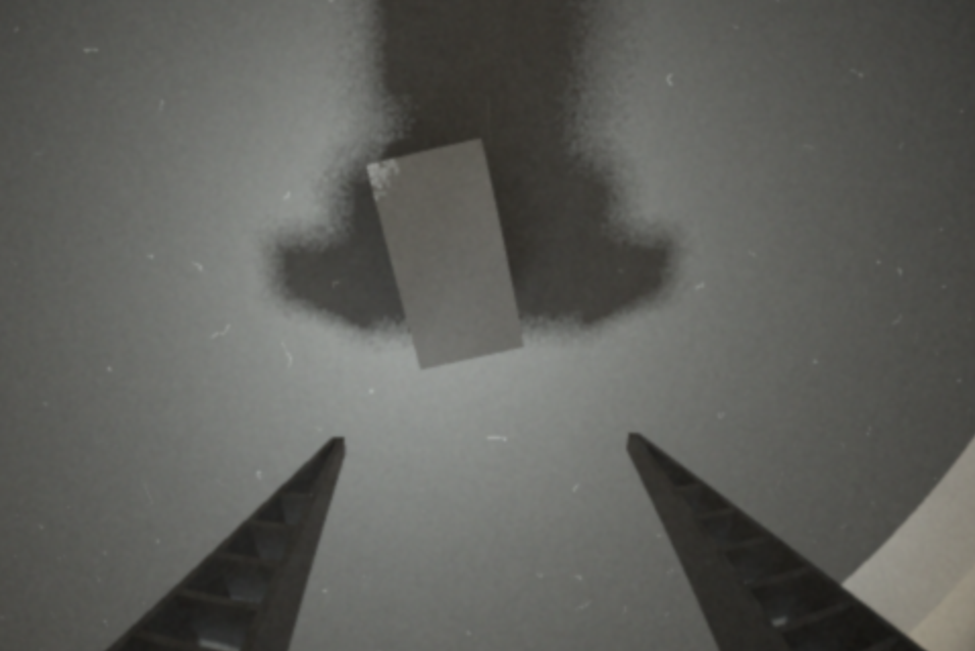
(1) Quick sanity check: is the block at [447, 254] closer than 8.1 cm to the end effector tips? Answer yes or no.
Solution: Yes
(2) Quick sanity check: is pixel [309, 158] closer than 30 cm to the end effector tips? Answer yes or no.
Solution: Yes
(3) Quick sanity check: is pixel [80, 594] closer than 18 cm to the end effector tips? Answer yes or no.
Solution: No
